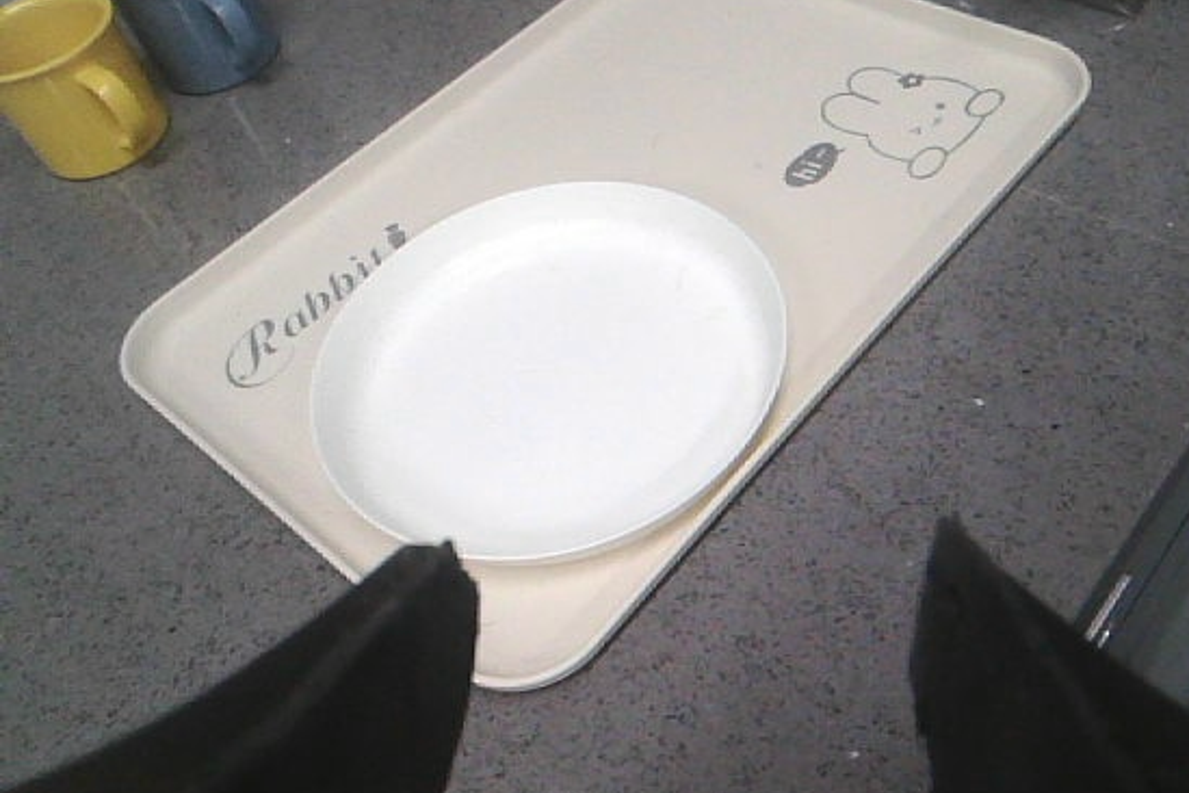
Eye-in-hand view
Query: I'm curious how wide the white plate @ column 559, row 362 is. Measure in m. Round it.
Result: The breadth of the white plate @ column 559, row 362 is about 0.18 m.
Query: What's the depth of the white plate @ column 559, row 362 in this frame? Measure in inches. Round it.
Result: In this image, the depth of the white plate @ column 559, row 362 is roughly 17 in.
